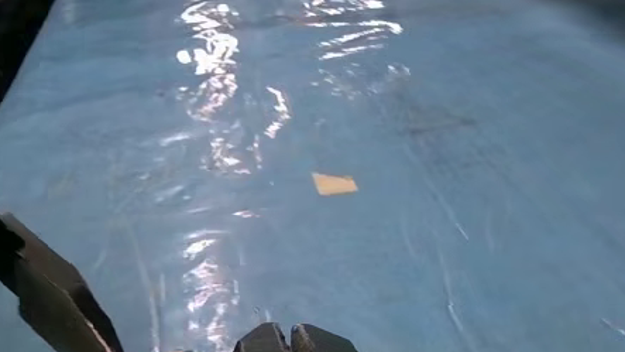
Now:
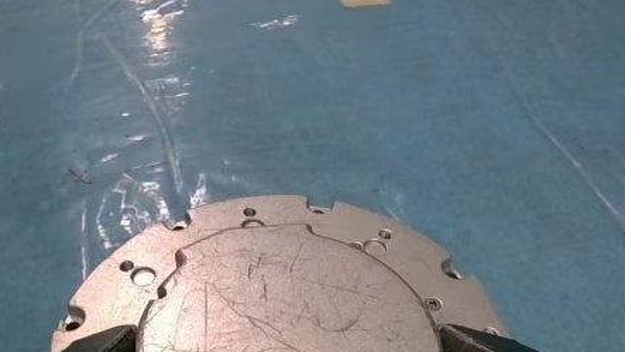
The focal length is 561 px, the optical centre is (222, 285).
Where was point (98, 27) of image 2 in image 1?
[124, 214]
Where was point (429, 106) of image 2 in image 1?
[368, 296]
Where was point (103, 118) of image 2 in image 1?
[117, 302]
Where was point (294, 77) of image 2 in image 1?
[266, 266]
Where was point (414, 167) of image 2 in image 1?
out of view
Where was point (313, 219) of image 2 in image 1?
out of view
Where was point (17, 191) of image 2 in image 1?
out of view
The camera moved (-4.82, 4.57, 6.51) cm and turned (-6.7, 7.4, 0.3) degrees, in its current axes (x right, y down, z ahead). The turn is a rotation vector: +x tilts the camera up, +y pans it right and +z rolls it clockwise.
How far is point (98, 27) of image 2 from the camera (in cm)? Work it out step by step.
Same point in image 1: (124, 214)
Lens distortion: small
Without the rotation = (124, 214) rotated by (6.7, -7.4, -0.3) degrees = (43, 143)
Disparity in y = 143 - 27 = 116 px
Pixels from centre = 143 - 285 = -142 px
Depth = (focal length * move down - pixels from centre * move ahead) / disparity = (561 * 4.57 - (-142) * 6.51) / 116 = (2563.77 - (-924.42)) / 116 = 3488.19 / 116 = 30.1 cm
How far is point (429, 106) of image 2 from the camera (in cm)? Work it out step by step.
Same point in image 1: (368, 296)
Lens distortion: small
Without the rotation = (368, 296) rotated by (6.7, -7.4, -0.3) degrees = (293, 230)
Disparity in x = 293 - 429 = -136 px
Pixels from centre = 293 - 222 = 71 px
Depth = (focal length * move right - pixels from centre * move ahead) / disparity = (561 * (-4.82) - 71 * 6.51) / (-136) = (-2704.02 - 462.21) / (-136) = -3166.23 / (-136) = 23.3 cm
